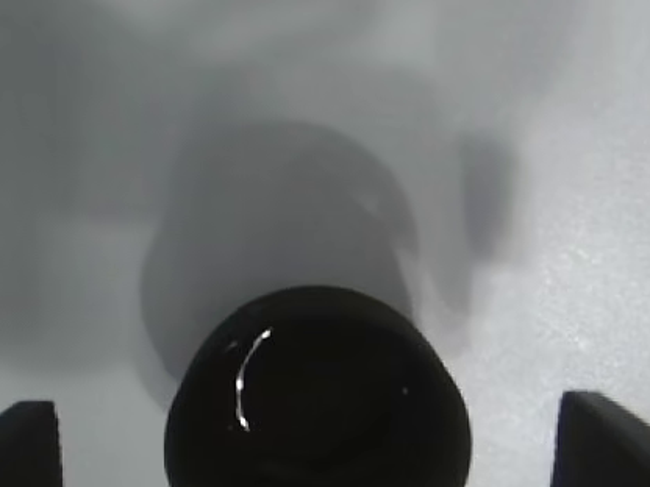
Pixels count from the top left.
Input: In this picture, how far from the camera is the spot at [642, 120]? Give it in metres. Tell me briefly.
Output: The camera sees the spot at [642, 120] at a depth of 0.146 metres.
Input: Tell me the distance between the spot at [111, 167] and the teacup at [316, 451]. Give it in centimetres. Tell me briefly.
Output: The teacup at [316, 451] lies at a distance from the spot at [111, 167] of about 6.6 centimetres.
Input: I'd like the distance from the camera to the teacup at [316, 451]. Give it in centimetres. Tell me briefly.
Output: From where the picture was taken, the teacup at [316, 451] is about 15.0 centimetres away.
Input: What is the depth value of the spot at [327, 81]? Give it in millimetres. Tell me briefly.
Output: The range from the camera to the spot at [327, 81] is 142 millimetres.
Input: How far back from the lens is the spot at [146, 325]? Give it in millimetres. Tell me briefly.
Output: The z-distance from the camera to the spot at [146, 325] is 153 millimetres.
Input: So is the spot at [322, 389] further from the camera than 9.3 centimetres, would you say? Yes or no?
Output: yes
